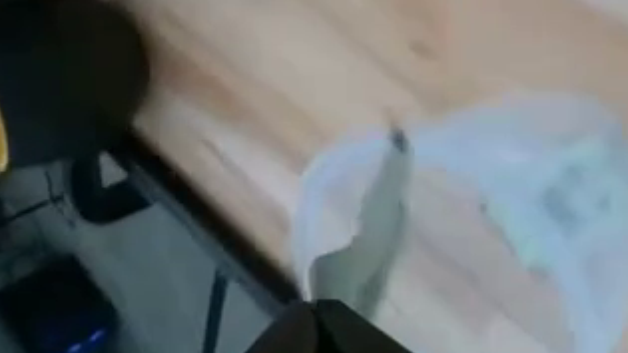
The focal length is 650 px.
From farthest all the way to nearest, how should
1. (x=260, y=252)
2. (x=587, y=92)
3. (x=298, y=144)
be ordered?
(x=260, y=252), (x=298, y=144), (x=587, y=92)

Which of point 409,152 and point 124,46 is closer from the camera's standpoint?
point 409,152

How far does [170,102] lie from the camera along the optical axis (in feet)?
1.36

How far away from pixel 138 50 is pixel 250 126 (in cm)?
9.9

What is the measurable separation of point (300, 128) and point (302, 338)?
0.822 feet

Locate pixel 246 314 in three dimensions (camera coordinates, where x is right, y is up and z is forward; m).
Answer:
(-0.253, -0.508, 2.346)

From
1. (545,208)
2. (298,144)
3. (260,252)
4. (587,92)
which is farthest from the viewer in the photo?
(260,252)

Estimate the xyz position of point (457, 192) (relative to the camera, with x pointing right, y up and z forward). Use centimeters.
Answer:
(5.9, -0.7, 27.7)

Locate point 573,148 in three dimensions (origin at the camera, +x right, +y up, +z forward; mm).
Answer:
(89, 9, 232)

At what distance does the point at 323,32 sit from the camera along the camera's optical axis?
0.30m

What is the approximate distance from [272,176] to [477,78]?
0.15 metres

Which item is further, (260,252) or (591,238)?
(260,252)

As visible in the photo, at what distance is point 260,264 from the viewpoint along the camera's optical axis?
404 mm

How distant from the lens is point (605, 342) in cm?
25.2

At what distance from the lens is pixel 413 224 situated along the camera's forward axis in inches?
11.87

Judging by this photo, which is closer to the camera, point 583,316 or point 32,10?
point 583,316

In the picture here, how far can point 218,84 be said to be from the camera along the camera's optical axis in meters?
0.37

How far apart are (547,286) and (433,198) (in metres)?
0.06

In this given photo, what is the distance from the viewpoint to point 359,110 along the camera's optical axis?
0.985 feet

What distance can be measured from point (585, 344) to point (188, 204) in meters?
0.26

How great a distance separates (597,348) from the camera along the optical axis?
0.26 meters

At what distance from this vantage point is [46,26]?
0.36 meters

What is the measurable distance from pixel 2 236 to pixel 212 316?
195.8 centimetres
